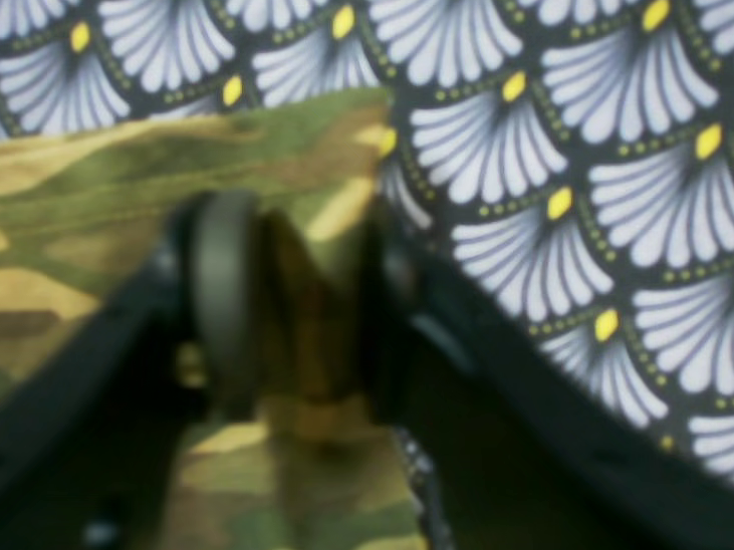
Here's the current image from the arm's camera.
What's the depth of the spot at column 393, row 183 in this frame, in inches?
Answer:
Around 4.4 inches
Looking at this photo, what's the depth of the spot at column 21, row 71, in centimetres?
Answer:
Around 11.3 centimetres
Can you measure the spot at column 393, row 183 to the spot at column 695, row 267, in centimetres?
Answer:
Around 5.9 centimetres
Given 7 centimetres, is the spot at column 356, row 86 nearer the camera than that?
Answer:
No
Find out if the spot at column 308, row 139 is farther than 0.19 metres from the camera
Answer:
No
